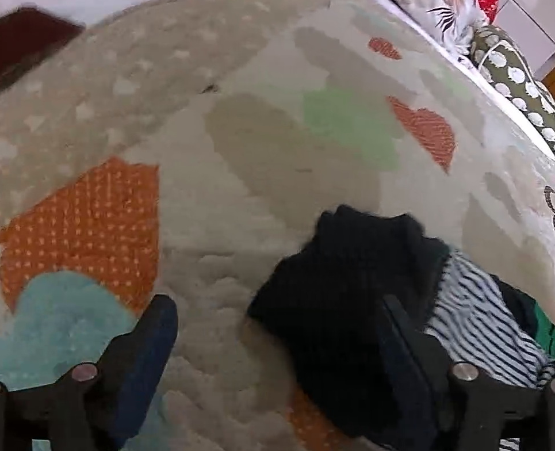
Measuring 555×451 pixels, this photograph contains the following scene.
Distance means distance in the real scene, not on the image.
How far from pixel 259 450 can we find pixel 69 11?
323 millimetres

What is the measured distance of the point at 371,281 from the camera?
157 millimetres

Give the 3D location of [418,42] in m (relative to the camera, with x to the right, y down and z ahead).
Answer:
(0.225, -0.287, 0.476)

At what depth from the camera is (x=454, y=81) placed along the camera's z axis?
0.444 meters

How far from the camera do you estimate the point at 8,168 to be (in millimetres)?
130

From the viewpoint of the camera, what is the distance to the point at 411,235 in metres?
0.177

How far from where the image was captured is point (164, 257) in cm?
15.6

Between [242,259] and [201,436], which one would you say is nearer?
[201,436]

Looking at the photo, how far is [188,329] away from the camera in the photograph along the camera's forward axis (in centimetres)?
14.5

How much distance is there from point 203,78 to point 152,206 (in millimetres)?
114

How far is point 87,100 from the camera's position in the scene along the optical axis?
0.584ft

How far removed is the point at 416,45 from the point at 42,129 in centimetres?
50.7

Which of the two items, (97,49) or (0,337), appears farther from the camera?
(97,49)

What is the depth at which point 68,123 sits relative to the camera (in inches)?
6.43

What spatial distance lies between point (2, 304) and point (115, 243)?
0.059 m

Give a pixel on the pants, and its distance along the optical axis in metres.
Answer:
(353, 293), 0.152 metres

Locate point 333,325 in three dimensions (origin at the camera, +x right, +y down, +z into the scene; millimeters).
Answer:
(24, 43, 146)

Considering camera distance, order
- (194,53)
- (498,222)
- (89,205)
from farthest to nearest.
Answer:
(498,222)
(194,53)
(89,205)
